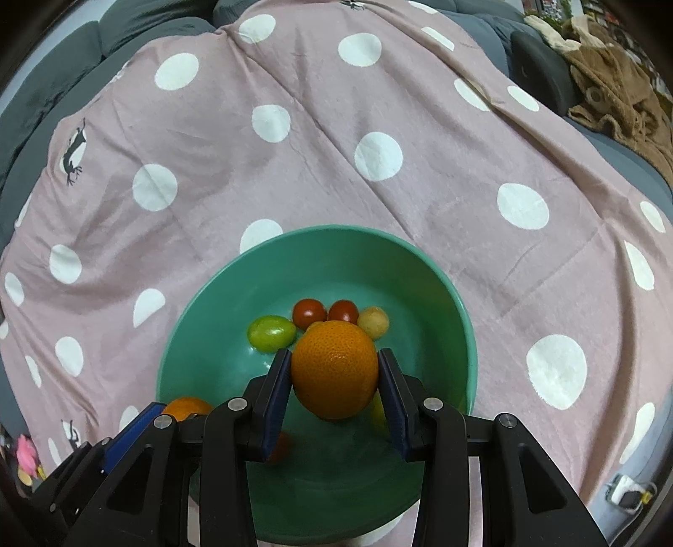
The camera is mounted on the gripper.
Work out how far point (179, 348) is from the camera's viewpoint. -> Along the camera's viewing axis, point (179, 348) is 172 millimeters out.
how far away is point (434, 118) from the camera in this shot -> Looking through the camera, point (434, 118) is about 266 millimeters away.
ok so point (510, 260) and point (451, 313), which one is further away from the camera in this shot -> Comparing point (451, 313) and point (510, 260), the more distant object is point (510, 260).
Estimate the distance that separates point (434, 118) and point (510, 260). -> Taking depth into account, point (434, 118) and point (510, 260) are 204 millimeters apart.
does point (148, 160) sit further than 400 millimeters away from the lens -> Nope
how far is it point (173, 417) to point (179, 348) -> Between point (173, 417) and point (179, 348), the distance is 125 millimeters.
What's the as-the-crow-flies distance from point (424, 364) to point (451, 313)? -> The segment joining point (424, 364) and point (451, 313) has a length of 63 millimeters.
